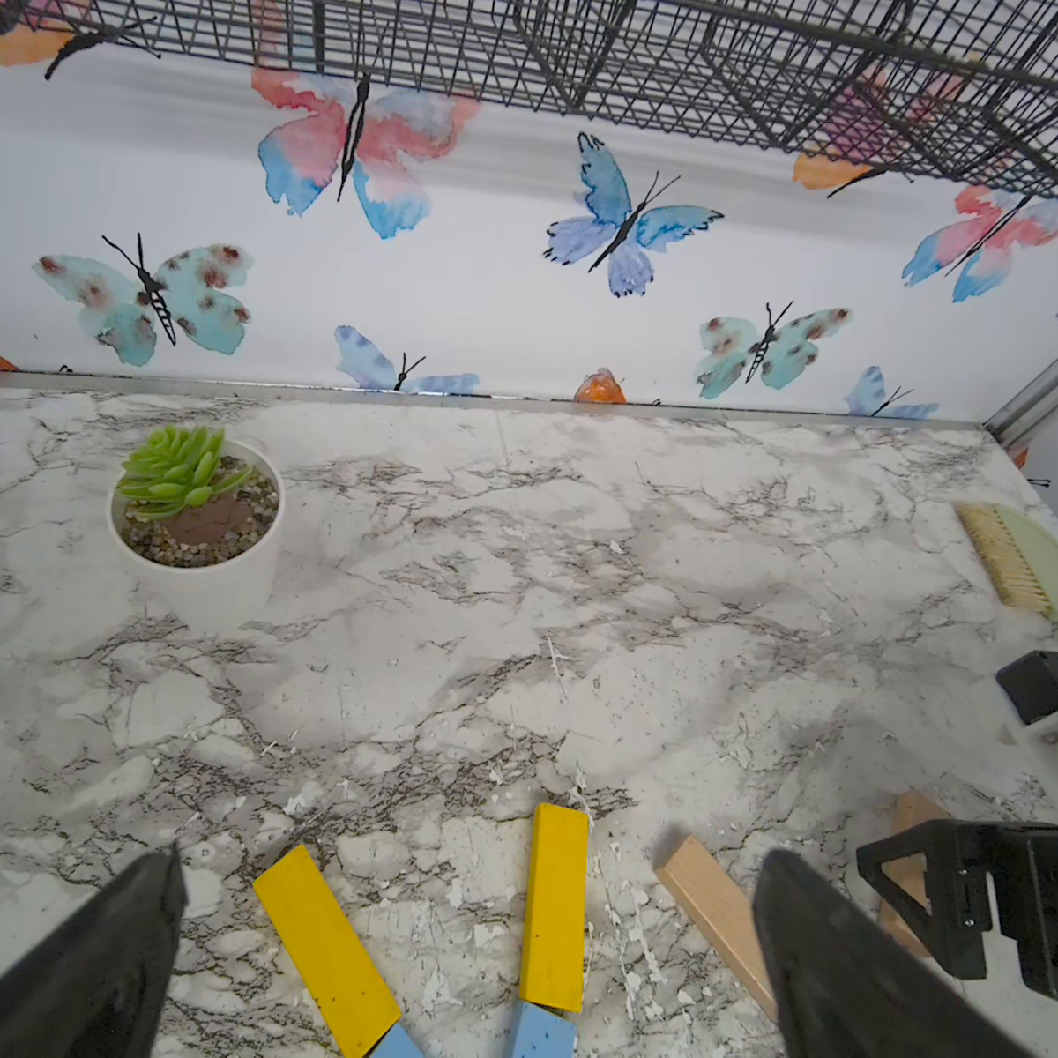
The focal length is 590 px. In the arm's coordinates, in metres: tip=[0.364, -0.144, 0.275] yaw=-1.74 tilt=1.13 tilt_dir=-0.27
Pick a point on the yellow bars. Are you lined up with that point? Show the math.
Yellow bars: at (324, 945)
Going straight down, the gripper lands at: (352, 973)
Offset right in the picture ≈ -0.015 m
Offset up in the picture ≈ 0.011 m
Picture right, in the arm's axes = (cos(yaw), sin(yaw)) = (cos(-1.74), sin(-1.74)) = (-0.168, -0.986)
Picture up, in the arm's axes = (-sin(yaw), cos(yaw)) = (0.986, -0.168)
Move = offset right * picture right + offset up * picture up = -0.015 * (-0.168, -0.986) + 0.011 * (0.986, -0.168) = (0.013, 0.013) m
New position = tip + move = (0.364, -0.144) + (0.013, 0.013) = (0.377, -0.131) m
Distance to move = sqrt(0.013^2 + 0.013^2) = 0.018 m
Lined up (within 0.02 m)? 0.018 < 0.02, so yes
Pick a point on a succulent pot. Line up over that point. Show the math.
Succulent pot: at (198, 523)
Going straight down, the gripper lands at: (352, 973)
Offset right in the picture ≈ -0.108 m
Offset up in the picture ≈ 0.186 m
Picture right, in the arm's axes = (cos(yaw), sin(yaw)) = (cos(-1.74), sin(-1.74)) = (-0.168, -0.986)
Picture up, in the arm's axes = (-sin(yaw), cos(yaw)) = (0.986, -0.168)
Move = offset right * picture right + offset up * picture up = -0.108 * (-0.168, -0.986) + 0.186 * (0.986, -0.168) = (0.202, 0.075) m
New position = tip + move = (0.364, -0.144) + (0.202, 0.075) = (0.566, -0.069) m
Distance to move = sqrt(0.202^2 + 0.075^2) = 0.215 m
Lined up already (within 0.02 m)? 0.215 >= 0.02, so no
